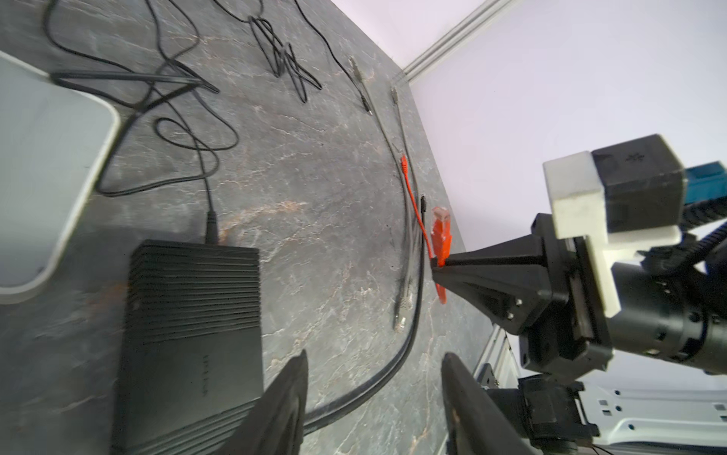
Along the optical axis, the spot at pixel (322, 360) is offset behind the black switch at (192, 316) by 9 centimetres.
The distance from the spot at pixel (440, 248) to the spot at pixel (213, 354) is 16 centimetres.
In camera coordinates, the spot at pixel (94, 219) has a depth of 15 centimetres.
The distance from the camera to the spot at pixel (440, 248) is 19 centimetres.
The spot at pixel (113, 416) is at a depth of 13 centimetres.
